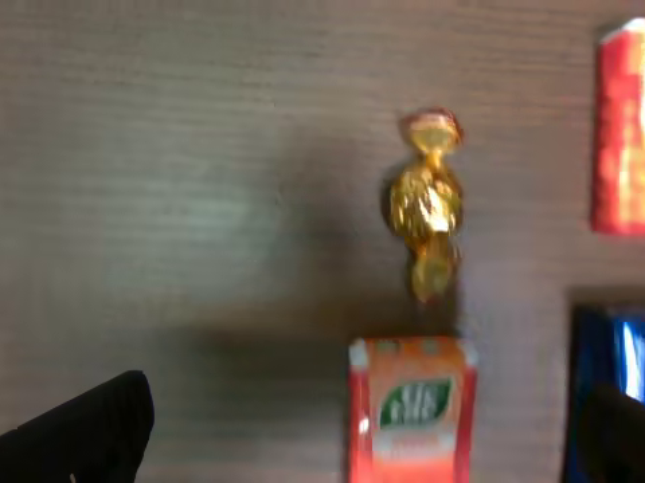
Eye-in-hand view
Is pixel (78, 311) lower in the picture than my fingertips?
No.
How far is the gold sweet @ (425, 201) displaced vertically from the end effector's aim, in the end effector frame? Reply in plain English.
Around 2.9 centimeters up, I think.
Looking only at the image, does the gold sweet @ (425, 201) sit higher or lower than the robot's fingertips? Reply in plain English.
In the image, the gold sweet @ (425, 201) appears higher than the robot's fingertips.
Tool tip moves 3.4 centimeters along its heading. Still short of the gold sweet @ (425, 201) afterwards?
yes
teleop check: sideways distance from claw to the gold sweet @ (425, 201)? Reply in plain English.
2.0 centimeters right.
